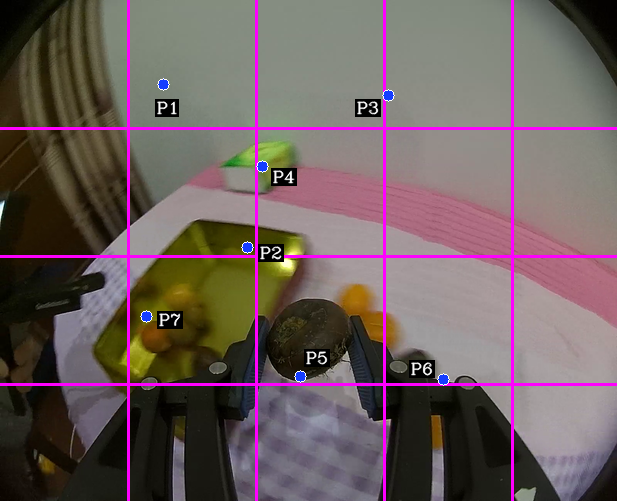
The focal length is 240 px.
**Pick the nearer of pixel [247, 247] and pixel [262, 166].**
pixel [247, 247]

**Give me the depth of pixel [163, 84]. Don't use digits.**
forty-six centimetres

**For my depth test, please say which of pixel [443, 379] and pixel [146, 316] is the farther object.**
pixel [146, 316]

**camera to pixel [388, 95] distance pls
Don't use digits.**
thirty centimetres

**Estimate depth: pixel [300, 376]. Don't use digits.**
nine centimetres

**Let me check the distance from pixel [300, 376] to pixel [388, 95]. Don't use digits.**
forty centimetres

